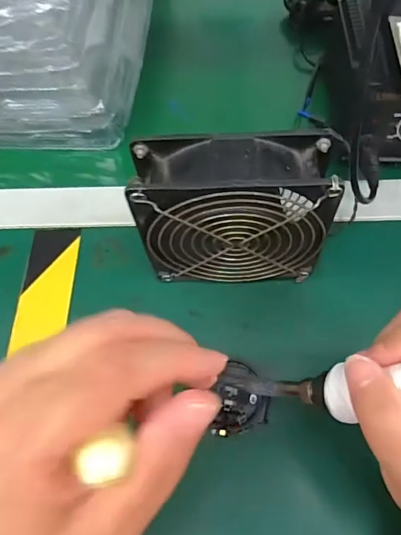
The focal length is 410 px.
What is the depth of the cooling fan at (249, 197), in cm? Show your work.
Edge pixels: (126, 195), (343, 195)
Real size ≈ 14.6 cm
Size in the image = 343 - 126 = 217 px
Depth = focal length · real size / size in the image = 410 · 14.6 / 217 = 27.6 cm
